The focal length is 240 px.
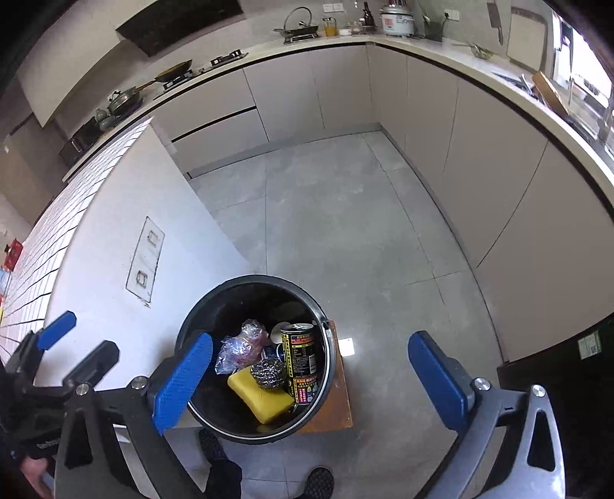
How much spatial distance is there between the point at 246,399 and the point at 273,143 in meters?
1.78

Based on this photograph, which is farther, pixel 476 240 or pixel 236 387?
pixel 476 240

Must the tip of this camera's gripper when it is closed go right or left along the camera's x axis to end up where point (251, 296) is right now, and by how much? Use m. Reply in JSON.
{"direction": "left", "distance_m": 0.094}

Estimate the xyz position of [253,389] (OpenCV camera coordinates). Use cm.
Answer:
(-9.0, 20.3, 34.0)

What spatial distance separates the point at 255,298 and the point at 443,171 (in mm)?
1052

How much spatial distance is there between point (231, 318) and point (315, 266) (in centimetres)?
75.2

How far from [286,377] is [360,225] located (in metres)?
0.98

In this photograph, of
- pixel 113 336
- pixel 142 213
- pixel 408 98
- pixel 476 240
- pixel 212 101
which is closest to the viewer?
pixel 113 336

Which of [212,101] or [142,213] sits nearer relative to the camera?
[142,213]

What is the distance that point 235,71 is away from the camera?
1.08 meters

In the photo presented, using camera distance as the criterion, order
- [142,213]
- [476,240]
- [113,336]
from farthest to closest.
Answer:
1. [476,240]
2. [142,213]
3. [113,336]

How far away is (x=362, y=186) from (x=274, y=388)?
4.130 feet

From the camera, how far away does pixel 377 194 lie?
4.217ft

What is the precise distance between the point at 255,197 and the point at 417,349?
4.931ft

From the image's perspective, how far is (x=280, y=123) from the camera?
1.50 meters

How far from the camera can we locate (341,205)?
4.229ft

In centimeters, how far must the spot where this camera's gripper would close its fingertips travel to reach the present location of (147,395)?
9.2

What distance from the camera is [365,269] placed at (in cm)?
107.0

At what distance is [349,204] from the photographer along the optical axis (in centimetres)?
128.3

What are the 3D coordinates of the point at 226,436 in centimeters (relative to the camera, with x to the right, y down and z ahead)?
(-10.6, 22.0, 23.1)

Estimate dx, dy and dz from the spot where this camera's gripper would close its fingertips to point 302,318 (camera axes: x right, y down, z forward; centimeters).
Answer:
(-1.2, 4.9, 24.7)

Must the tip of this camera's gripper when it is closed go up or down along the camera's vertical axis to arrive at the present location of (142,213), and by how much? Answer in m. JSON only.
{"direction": "up", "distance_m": 0.154}

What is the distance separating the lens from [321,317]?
0.30 meters

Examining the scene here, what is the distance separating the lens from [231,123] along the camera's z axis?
4.702ft

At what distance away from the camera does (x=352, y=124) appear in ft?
5.17

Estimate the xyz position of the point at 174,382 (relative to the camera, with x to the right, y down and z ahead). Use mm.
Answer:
(-52, 46, 73)

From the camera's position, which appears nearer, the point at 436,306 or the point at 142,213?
the point at 142,213
